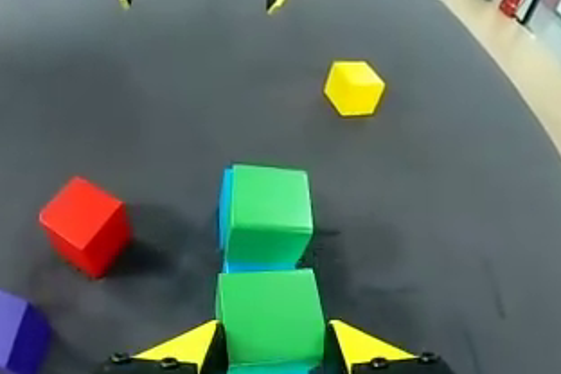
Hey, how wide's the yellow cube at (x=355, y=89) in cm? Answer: 4.4
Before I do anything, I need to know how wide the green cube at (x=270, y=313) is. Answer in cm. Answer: 2.9
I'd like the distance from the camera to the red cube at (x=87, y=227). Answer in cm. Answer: 14.7
